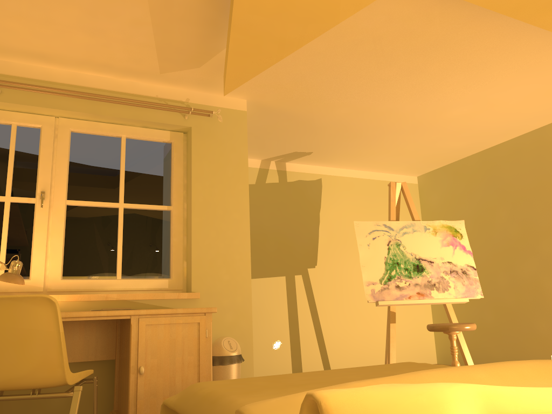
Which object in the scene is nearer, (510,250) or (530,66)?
(530,66)

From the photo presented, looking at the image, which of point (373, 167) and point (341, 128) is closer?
point (341, 128)

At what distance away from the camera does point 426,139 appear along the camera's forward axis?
502 centimetres

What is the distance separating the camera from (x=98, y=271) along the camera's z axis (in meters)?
3.32

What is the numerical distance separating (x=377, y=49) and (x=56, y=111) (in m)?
2.26

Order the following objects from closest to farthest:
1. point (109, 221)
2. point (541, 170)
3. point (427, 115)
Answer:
1. point (109, 221)
2. point (427, 115)
3. point (541, 170)

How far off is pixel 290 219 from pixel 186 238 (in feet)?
6.68

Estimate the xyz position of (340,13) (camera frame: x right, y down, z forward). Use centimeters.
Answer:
(33, -99, 244)

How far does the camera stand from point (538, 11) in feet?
8.17

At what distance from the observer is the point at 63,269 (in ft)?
10.6

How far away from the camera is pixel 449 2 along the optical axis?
279 cm

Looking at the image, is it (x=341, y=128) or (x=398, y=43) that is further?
(x=341, y=128)

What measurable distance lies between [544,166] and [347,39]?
2.81 metres

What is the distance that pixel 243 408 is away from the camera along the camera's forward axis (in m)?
1.11

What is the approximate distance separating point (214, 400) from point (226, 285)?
6.69 feet

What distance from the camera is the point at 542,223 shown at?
473cm

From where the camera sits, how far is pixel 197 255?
11.4ft

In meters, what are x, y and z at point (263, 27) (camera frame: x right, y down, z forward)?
(-0.06, -0.95, 2.54)

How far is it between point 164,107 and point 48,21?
1.00 metres

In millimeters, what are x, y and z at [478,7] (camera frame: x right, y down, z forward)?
(1205, -1186, 2847)

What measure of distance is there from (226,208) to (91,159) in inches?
41.1

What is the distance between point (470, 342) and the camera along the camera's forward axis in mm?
5451

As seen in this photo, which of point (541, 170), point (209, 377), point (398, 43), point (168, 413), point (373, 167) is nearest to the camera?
point (168, 413)
